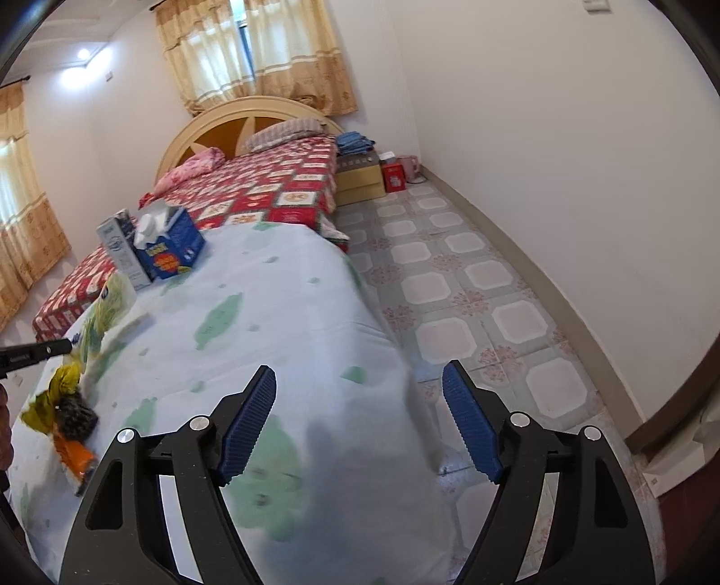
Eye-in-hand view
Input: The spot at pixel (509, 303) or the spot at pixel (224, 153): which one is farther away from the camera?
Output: spot at pixel (224, 153)
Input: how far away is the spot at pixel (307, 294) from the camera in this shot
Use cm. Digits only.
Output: 21.7
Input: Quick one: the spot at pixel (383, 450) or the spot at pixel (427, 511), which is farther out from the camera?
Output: spot at pixel (383, 450)
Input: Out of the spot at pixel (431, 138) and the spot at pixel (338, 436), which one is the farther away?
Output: spot at pixel (431, 138)
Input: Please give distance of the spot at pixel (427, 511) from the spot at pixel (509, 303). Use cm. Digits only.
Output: 103.2
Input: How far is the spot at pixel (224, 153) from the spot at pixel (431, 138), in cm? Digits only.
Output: 176.9
